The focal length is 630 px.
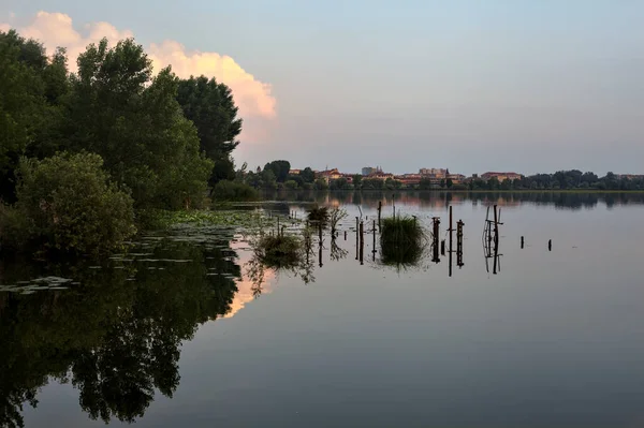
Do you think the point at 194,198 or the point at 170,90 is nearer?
the point at 170,90

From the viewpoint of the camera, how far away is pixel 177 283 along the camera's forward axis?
2316 centimetres

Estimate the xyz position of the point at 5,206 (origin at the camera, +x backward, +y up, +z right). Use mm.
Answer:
(-31938, 382, -16092)

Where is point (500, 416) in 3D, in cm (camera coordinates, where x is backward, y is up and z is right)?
(-1113, -360, 317)

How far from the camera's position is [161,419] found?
35.1 ft

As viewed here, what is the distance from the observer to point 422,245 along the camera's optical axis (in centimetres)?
3875

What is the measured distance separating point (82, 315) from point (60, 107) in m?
25.8

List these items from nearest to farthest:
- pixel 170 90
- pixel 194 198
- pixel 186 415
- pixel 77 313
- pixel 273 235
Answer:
pixel 186 415 → pixel 77 313 → pixel 273 235 → pixel 170 90 → pixel 194 198

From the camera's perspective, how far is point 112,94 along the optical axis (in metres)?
39.7

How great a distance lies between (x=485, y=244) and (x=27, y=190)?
2832 cm

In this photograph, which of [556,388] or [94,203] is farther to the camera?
[94,203]

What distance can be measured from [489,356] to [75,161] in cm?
2220

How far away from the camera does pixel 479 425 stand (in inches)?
423

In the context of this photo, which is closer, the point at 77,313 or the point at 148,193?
the point at 77,313

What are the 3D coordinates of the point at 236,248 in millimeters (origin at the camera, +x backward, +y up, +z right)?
(-34750, -1903, -4727)

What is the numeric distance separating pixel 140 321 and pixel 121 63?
26.6m

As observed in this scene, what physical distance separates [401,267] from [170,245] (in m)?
13.0

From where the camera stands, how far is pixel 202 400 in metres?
11.6

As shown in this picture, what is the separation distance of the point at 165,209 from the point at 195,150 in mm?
9143

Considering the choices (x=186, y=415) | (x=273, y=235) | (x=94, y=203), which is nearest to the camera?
(x=186, y=415)

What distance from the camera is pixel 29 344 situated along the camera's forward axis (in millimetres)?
14953

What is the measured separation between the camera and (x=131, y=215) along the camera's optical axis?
3050 cm

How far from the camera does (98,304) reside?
1919cm
